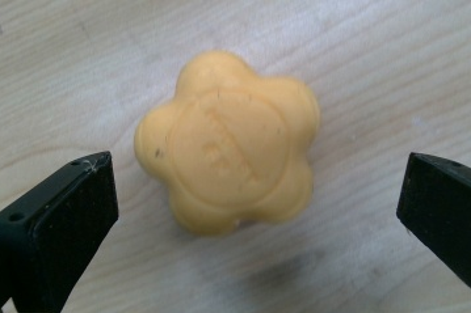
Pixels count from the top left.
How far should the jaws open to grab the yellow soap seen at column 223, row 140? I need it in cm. About 5.6 cm.
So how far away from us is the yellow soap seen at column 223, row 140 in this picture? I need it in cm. It's about 9.0 cm away.
